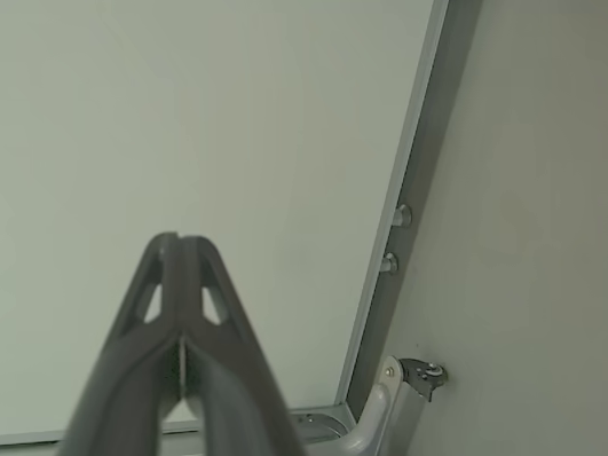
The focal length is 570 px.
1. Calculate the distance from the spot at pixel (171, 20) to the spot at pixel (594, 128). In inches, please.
18.0
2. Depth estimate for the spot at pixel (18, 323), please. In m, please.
0.781
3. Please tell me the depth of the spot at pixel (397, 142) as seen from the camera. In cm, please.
82.4
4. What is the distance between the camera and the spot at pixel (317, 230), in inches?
34.1
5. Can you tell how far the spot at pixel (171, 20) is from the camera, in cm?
63.7
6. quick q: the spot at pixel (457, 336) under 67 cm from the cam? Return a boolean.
false
